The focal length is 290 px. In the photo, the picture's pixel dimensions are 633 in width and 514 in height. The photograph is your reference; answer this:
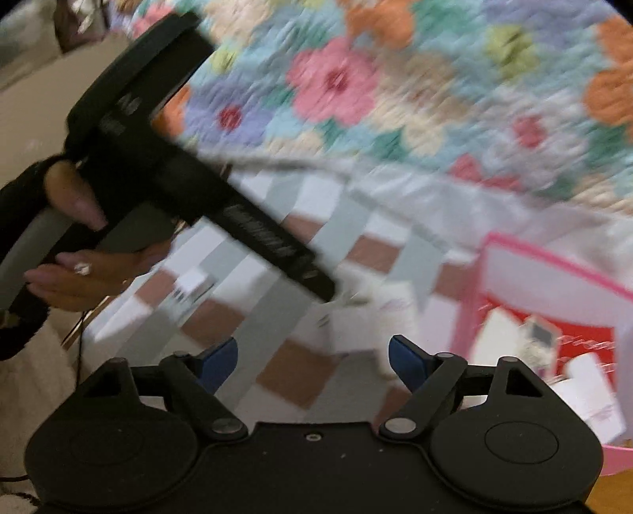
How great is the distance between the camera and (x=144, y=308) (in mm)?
381

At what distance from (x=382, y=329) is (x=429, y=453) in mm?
275

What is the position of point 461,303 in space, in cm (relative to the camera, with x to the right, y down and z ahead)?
(18.4, 3.7, 33.2)

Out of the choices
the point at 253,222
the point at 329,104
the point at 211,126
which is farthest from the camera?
the point at 211,126

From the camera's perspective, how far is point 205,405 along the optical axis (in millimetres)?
63

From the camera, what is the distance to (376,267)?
0.403m

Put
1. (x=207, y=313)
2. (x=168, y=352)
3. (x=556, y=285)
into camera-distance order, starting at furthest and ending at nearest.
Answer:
1. (x=207, y=313)
2. (x=168, y=352)
3. (x=556, y=285)

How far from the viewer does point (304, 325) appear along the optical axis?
34.8cm

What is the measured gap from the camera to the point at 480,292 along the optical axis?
22.6 cm

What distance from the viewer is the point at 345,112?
16.06 inches

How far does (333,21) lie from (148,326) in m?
0.537

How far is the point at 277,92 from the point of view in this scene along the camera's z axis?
0.426 meters

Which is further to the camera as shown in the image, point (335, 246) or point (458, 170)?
point (335, 246)

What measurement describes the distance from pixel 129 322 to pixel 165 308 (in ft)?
0.212

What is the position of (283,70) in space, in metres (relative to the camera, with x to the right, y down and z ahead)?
(-0.049, -0.336, 0.400)

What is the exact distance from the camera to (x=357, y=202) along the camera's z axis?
0.477 meters

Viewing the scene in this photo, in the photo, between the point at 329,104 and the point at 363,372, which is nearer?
the point at 363,372

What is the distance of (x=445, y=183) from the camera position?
0.363 meters

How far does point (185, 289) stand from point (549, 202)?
49.6 centimetres

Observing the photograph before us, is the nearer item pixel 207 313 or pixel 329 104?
pixel 207 313

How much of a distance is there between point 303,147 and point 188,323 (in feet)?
1.069

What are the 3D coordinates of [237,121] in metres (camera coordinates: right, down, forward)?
(-0.132, -0.266, 0.454)

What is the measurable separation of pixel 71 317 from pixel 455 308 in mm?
597
